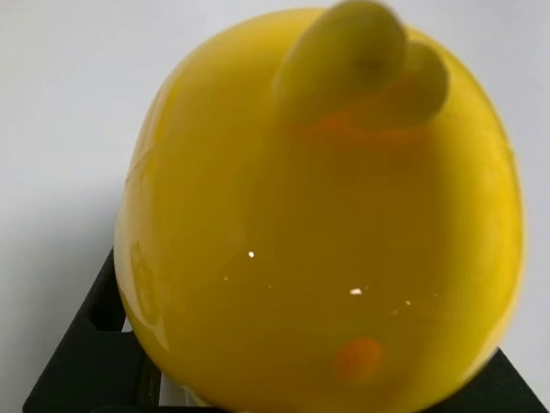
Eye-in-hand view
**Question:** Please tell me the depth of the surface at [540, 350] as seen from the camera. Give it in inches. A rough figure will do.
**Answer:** 8 inches

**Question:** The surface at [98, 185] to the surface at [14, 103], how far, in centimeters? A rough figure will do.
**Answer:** 8 centimeters

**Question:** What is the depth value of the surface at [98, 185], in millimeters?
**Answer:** 211 millimeters

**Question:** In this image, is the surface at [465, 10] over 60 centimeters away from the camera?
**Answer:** no

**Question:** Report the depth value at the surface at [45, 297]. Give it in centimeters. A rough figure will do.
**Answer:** 18 centimeters

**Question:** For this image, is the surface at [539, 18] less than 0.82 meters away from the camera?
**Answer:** yes

